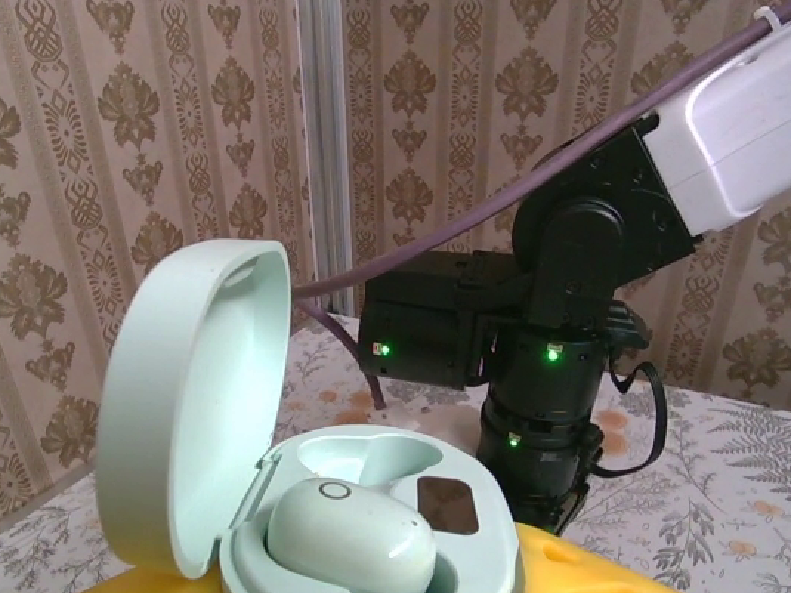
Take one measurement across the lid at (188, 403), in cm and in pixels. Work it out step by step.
True span ≈ 4.4 cm
Edges: (155, 562), (224, 240)
Span in pixels = √((224 - 155)² + (562 - 240)²) = 329 px
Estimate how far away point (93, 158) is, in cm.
50.7
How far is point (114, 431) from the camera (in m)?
0.067
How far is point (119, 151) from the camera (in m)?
0.527
